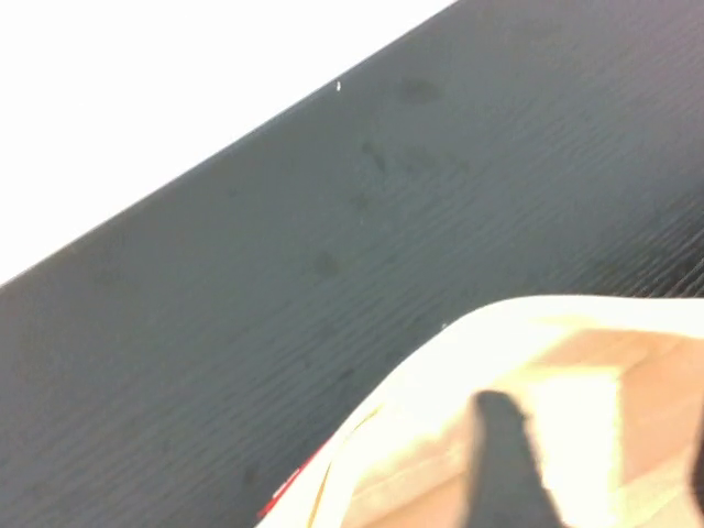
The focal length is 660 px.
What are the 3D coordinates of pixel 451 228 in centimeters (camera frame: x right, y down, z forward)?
(5.1, -2.2, 32.4)

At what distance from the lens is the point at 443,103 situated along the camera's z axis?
359 mm

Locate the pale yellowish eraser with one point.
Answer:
[578,435]

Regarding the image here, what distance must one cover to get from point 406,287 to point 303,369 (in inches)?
2.42

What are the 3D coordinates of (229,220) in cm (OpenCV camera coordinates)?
(-5.8, -2.6, 32.7)

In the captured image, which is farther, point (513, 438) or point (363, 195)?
point (363, 195)

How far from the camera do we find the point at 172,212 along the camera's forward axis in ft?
1.09

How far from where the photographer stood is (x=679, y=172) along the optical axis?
332 millimetres

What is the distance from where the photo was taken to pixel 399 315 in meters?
0.30

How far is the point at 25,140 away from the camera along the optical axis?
28.9cm

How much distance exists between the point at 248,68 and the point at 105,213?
10.2 centimetres

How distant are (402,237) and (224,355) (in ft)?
0.33

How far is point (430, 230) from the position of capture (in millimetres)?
324

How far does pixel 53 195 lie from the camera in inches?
12.31

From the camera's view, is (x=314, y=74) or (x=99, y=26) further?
(x=314, y=74)

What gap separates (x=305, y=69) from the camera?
0.36 m

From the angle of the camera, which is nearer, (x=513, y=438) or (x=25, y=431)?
(x=513, y=438)

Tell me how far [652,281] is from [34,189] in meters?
0.28
